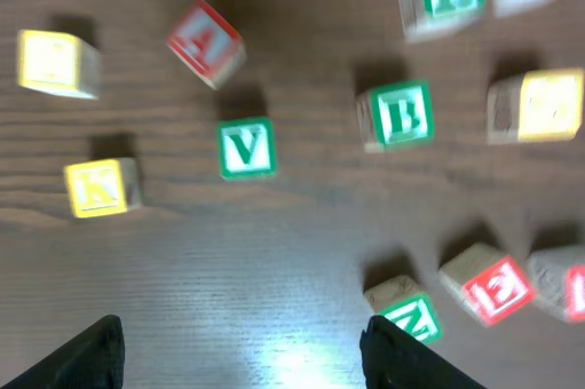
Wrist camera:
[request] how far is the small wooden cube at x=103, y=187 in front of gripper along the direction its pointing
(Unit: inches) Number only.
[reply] 5
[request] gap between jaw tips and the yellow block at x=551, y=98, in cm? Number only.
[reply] 21
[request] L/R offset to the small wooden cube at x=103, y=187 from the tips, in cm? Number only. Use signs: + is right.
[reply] -8
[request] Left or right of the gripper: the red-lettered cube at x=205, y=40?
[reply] left
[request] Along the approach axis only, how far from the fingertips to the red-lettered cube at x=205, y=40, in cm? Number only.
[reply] 14
